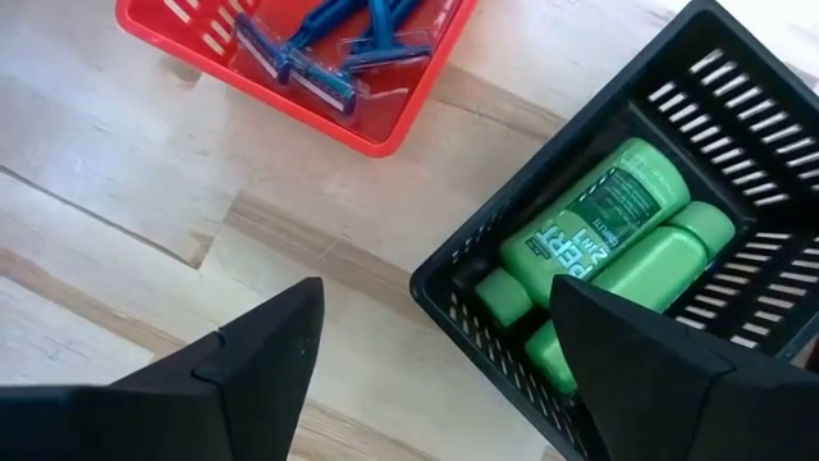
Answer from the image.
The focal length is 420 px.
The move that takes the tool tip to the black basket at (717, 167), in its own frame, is 0.132 m right, 0.015 m up and 0.094 m forward.
